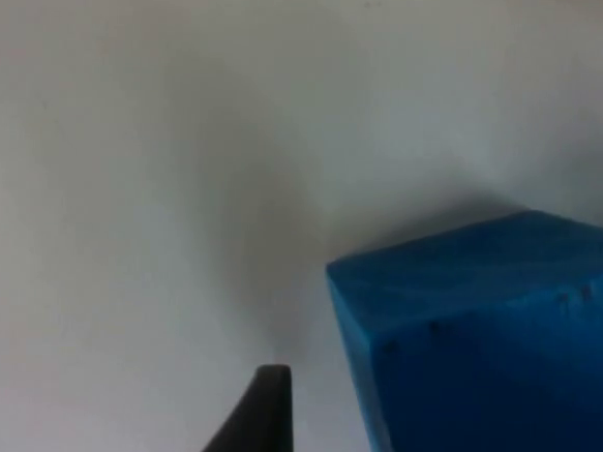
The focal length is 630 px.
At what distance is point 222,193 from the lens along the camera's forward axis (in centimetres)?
13.3

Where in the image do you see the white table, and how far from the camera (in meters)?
(184, 129), 0.131 meters

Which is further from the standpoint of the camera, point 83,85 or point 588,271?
point 83,85

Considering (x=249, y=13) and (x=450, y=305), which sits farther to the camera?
(x=249, y=13)

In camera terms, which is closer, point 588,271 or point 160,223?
point 588,271

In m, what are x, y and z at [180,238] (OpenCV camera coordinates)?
(-0.025, 0.003, 0.134)

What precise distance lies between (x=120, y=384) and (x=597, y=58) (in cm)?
12.3

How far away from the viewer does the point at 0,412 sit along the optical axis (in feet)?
0.442

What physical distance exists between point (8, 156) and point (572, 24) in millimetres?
119

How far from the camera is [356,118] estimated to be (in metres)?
0.134

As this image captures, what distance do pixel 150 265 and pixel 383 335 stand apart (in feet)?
0.206

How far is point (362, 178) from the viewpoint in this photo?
0.444 ft

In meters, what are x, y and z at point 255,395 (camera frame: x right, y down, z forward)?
(-0.007, 0.027, 0.100)

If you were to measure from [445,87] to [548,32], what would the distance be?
0.081 feet

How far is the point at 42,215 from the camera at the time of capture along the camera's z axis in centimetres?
13.1

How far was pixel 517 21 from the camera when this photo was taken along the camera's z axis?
0.134m

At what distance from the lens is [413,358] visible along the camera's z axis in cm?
8.9

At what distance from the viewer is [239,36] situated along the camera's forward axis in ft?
0.425
